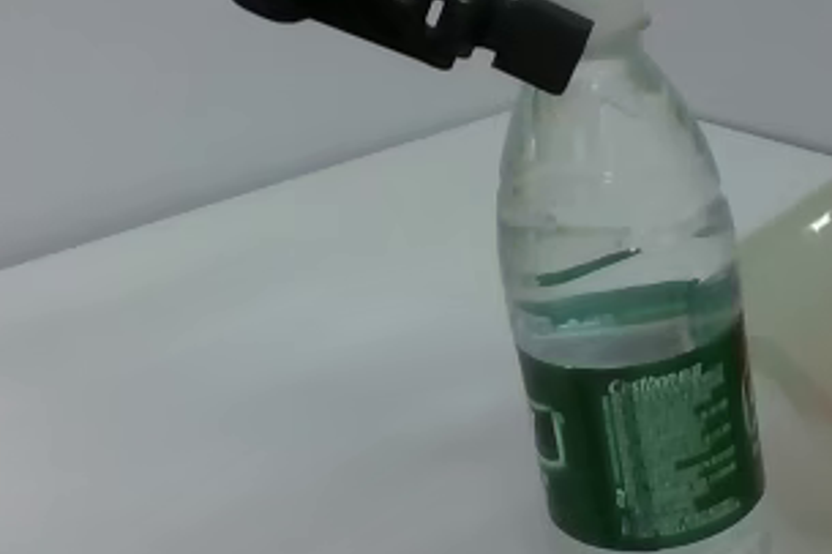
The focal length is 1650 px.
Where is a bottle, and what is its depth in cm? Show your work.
Position in the image: (617, 230)
Opposite edges: (509, 301), (736, 273)
Apparent size = √((736 - 509)² + (301 - 273)²) = 229 px
True size ≈ 6.0 cm
Distance = focal length × true size / apparent size = 1650 × 6.0 / 229 = 43.2 cm
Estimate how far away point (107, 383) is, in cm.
69.1
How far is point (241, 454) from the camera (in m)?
0.60
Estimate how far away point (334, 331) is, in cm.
69.8
